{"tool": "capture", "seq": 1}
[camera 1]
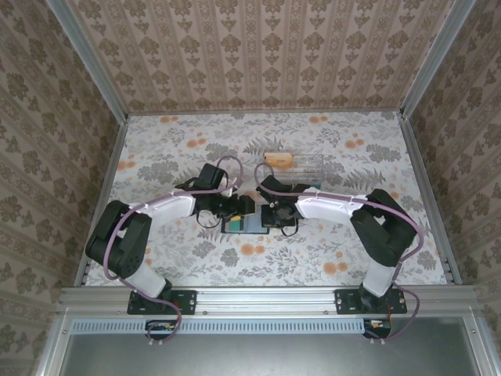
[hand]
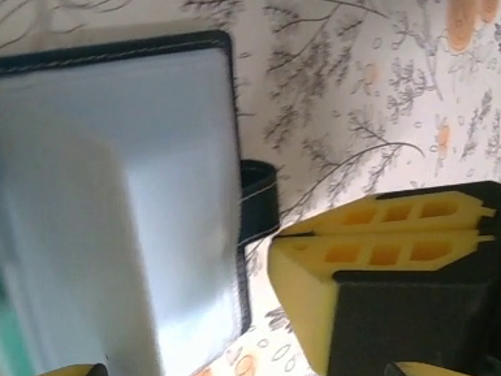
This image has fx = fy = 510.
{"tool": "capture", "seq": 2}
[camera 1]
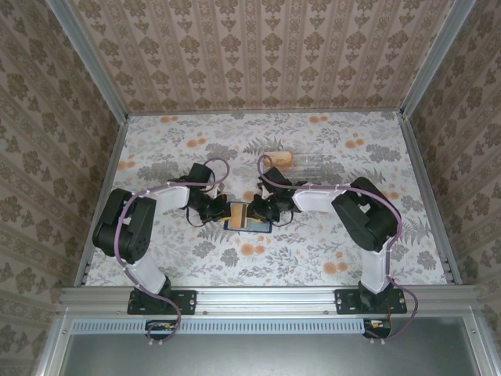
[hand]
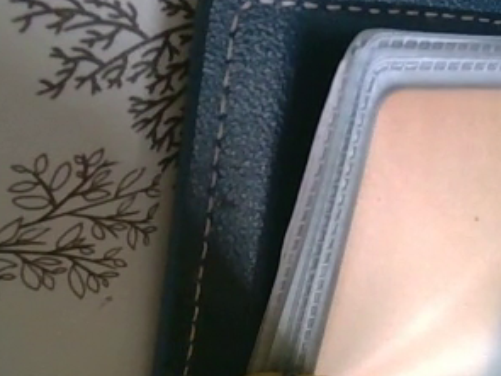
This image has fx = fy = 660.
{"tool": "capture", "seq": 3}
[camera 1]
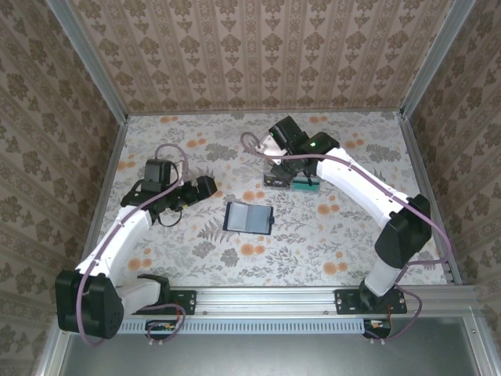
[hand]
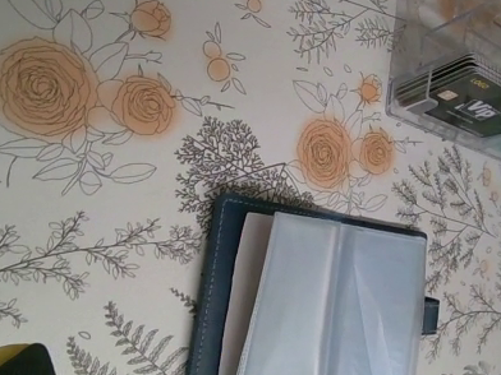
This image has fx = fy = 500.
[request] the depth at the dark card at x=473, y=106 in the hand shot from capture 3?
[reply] 30.1 centimeters
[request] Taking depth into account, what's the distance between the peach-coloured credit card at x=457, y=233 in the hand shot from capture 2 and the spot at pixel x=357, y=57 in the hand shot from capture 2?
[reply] 3.5 centimeters
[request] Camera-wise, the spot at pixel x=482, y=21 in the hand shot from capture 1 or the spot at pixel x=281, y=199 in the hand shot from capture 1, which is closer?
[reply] The spot at pixel x=281, y=199 in the hand shot from capture 1
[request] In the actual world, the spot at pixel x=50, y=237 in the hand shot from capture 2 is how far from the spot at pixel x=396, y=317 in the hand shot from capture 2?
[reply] 5.0 centimeters
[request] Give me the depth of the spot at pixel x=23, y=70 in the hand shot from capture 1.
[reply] 10.7 centimeters
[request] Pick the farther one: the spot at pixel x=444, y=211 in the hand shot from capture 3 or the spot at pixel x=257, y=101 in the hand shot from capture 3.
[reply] The spot at pixel x=444, y=211 in the hand shot from capture 3
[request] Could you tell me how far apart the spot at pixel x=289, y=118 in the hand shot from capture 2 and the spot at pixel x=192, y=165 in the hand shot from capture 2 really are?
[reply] 1.3 centimeters
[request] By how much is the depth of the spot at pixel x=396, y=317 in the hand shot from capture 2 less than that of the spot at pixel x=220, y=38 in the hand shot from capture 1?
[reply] 5.7 centimeters
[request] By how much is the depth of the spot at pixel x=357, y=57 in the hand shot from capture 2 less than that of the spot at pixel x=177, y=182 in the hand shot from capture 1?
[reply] 6.4 centimeters
